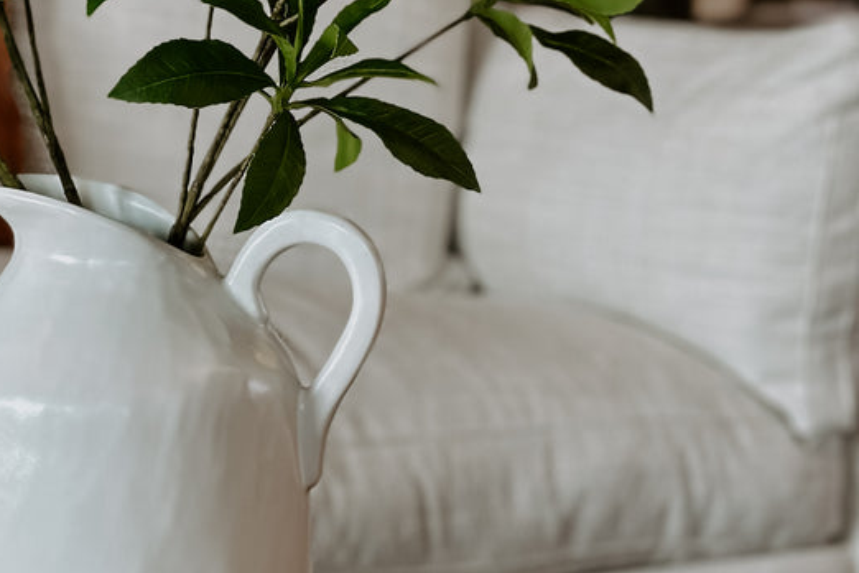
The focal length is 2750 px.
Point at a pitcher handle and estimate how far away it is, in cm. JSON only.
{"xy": [352, 330], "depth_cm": 112.2}
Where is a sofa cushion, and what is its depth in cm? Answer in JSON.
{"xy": [547, 451], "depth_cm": 191.7}
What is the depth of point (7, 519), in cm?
106.7
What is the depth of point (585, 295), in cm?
218.2
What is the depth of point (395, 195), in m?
2.267
